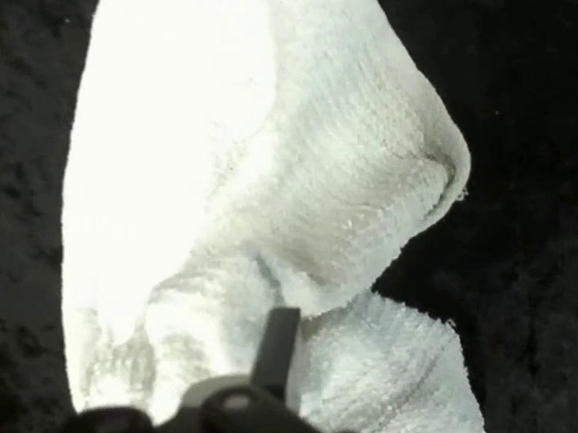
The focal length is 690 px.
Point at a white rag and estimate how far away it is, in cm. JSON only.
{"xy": [269, 154], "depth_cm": 21.7}
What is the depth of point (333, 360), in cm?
20.6
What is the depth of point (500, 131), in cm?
24.6
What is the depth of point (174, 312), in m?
0.177
